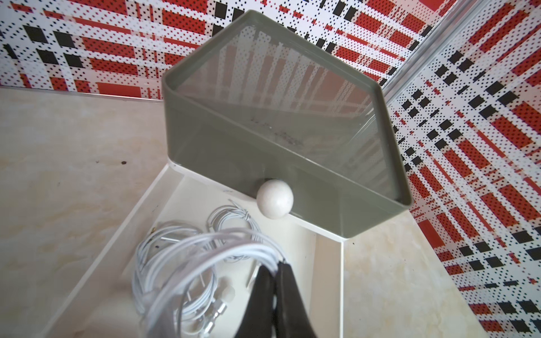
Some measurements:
The real-world width of the white knob at pixel (x=275, y=194) is close to 1.1 inches.
Seen from the camera, the white knob at pixel (x=275, y=194) lies at a depth of 5.4 inches.
